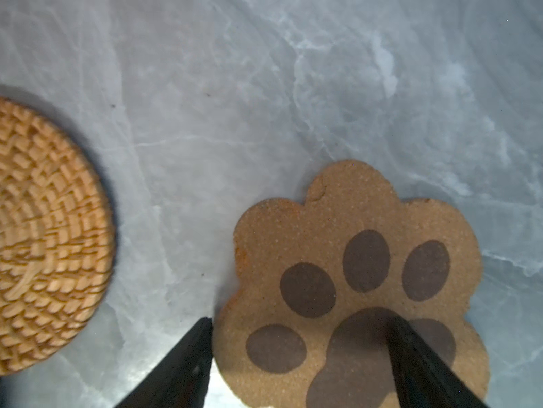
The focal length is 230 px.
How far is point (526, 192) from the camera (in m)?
0.103
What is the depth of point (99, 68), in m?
0.094
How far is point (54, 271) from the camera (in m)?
0.093
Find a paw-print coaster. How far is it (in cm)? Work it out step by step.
Pixel: (339, 248)
Edge pixels: (237, 284), (478, 284)
Span in the image = 478 - 237 = 241 px
Actual span ≈ 10.1 cm
Depth = focal length × actual span / span in the image = 230 × 10.1 / 241 = 9.6 cm
